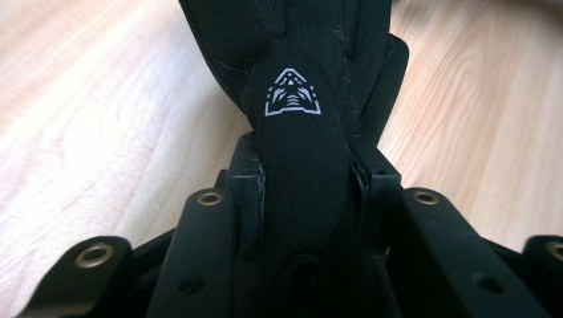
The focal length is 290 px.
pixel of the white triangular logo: (292, 94)
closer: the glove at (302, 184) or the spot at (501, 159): The glove at (302, 184).
